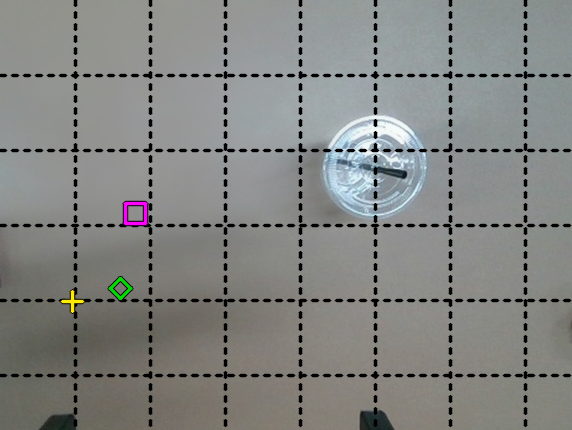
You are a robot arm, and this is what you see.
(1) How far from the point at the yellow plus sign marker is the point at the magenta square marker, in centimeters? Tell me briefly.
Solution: My estimate is 14.7 centimeters.
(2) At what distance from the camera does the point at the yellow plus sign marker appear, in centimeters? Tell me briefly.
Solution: Maybe 60.7 centimeters.
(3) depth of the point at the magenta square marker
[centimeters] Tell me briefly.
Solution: 59.9 centimeters, roughly.
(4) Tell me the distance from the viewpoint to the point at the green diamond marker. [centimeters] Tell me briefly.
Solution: Close to 60.9 centimeters.
